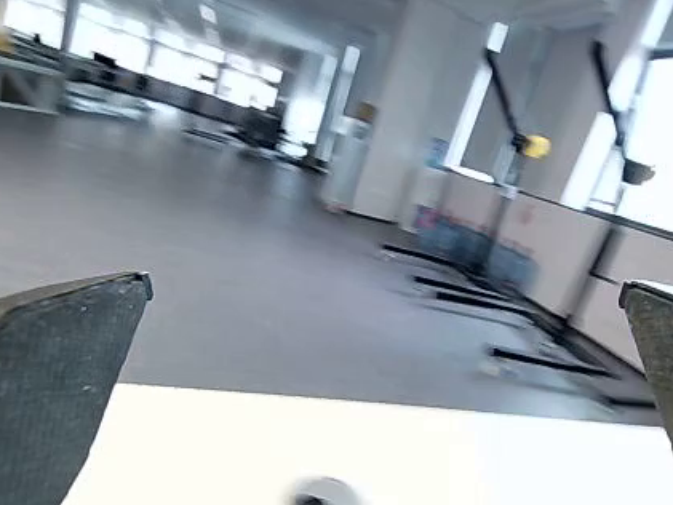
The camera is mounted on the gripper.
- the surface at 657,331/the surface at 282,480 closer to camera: The surface at 657,331
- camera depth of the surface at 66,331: 7.6 cm
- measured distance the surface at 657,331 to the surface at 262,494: 29.5 cm
